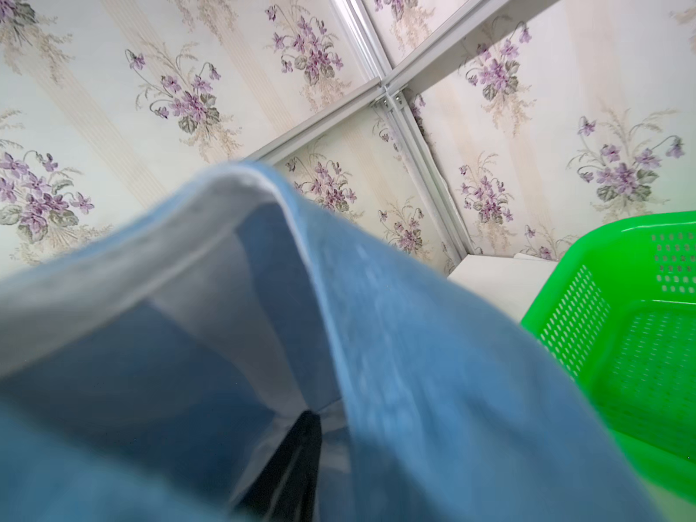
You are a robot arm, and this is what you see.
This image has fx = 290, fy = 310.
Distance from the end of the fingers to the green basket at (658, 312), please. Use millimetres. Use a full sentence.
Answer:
Measured from the fingertips, the green basket at (658, 312) is 411 mm away.
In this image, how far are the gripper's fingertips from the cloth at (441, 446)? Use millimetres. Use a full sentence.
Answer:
The cloth at (441, 446) lies roughly 38 mm from the fingertips.
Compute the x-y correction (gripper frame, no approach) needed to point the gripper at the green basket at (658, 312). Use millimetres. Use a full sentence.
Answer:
To center the green basket at (658, 312) on the tool axis, the gripper moves 329 mm right and 115 mm down.
